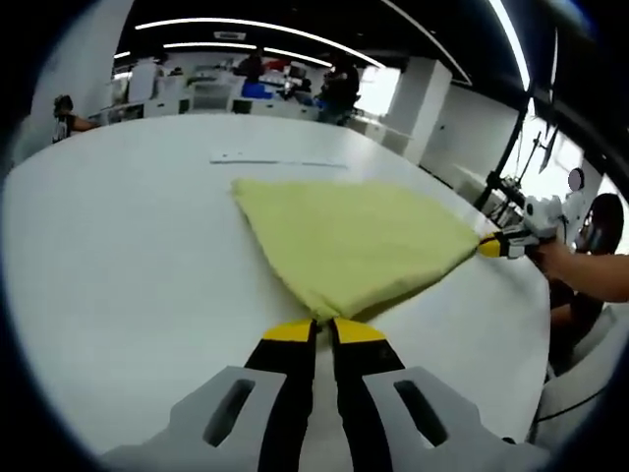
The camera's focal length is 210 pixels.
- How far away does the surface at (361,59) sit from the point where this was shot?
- Approx. 413.5 centimeters.
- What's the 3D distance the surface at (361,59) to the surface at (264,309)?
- Approx. 631.8 centimeters.
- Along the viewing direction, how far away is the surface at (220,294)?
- Approx. 13.9 centimeters.
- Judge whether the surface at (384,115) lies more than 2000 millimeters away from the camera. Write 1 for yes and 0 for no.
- 1
